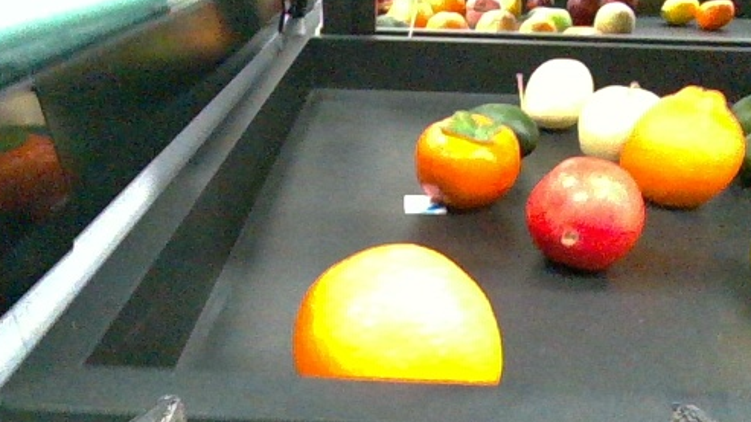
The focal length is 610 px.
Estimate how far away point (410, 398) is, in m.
0.207
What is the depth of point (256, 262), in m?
0.434
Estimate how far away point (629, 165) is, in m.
0.532
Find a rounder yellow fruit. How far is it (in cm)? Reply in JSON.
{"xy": [393, 313], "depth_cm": 24.5}
